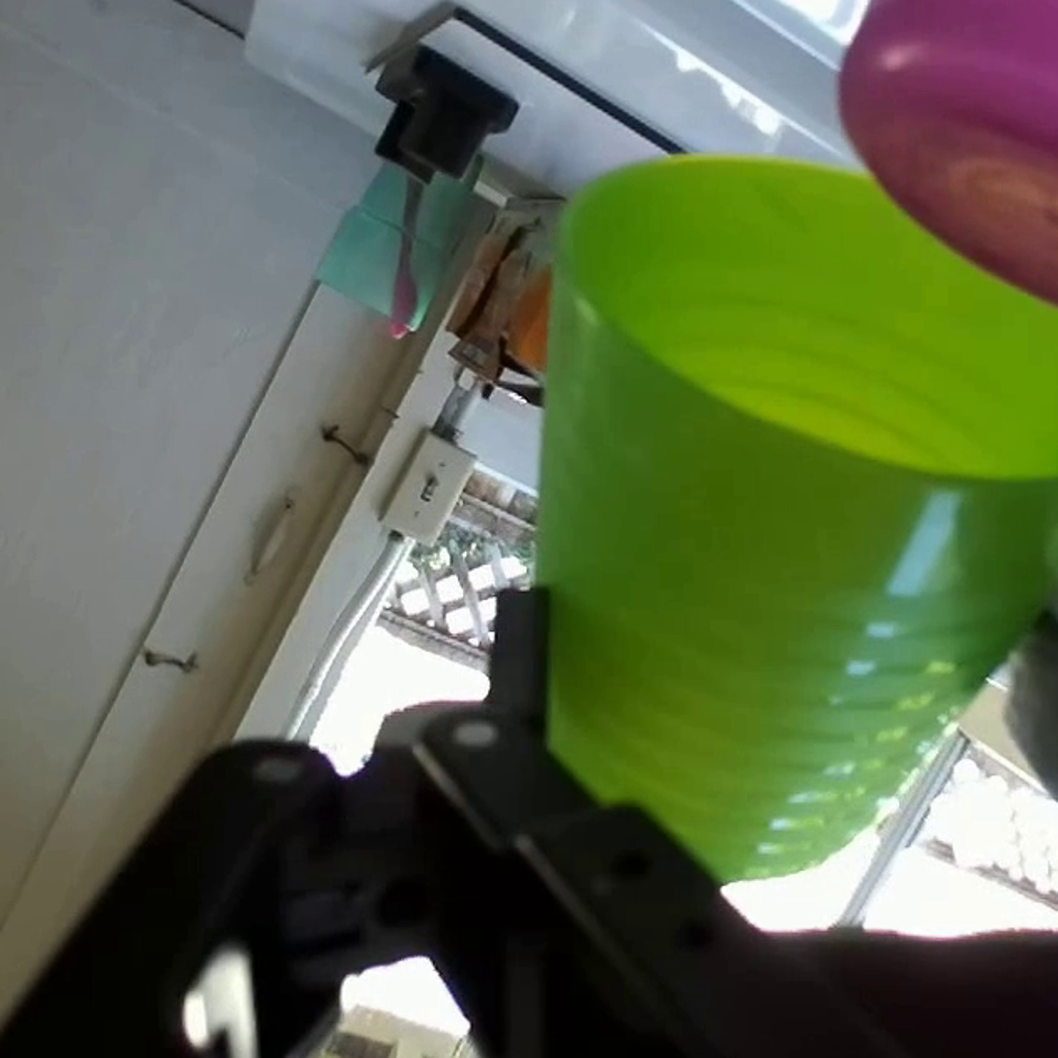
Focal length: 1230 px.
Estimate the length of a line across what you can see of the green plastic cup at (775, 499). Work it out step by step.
Physical size ≈ 6.4 cm
Opposite edges: (549, 345), (1006, 656)
Apparent size = √((1006 - 549)² + (656 - 345)²) = 553 px
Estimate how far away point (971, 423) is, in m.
0.17
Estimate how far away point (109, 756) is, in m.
1.41
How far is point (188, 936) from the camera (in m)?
0.09
